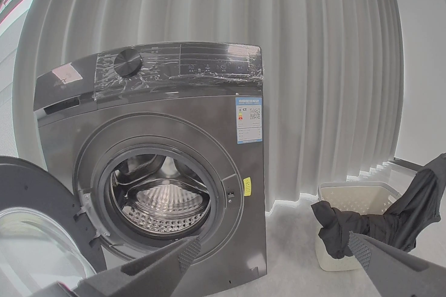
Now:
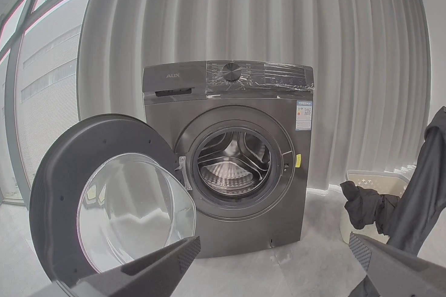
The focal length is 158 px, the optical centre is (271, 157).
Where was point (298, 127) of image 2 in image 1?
[241, 139]
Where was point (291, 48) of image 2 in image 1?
[246, 36]
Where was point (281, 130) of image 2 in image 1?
[216, 146]
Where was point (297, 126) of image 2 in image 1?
[240, 137]
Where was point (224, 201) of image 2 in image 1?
[157, 243]
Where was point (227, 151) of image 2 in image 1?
[165, 171]
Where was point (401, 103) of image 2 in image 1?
[374, 98]
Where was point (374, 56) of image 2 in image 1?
[345, 47]
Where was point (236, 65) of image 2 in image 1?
[135, 51]
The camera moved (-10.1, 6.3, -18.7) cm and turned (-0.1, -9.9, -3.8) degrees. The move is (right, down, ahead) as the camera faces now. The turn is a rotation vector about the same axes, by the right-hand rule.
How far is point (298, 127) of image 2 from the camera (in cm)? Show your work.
In image 1: (241, 139)
Lens distortion: small
Corrected for the turn = (241, 139) rotated by (0.1, 9.9, 3.8) degrees = (270, 138)
Disparity in x = 270 − 298 = -28 px
Pixels from centre = 270 − 271 = -1 px
Depth = (focal length × move right − pixels from centre × move ahead) ÷ disparity = (158 × (-10.1) − (-1) × (-18.7)) ÷ (-28) = (-1595.8 − 18.7) ÷ (-28) = -1614.5 ÷ (-28) = 57.7 cm
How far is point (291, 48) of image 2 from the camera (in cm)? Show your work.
In image 1: (246, 36)
Lens distortion: too large to triangulate
Estimated depth ≈ 90.4 cm
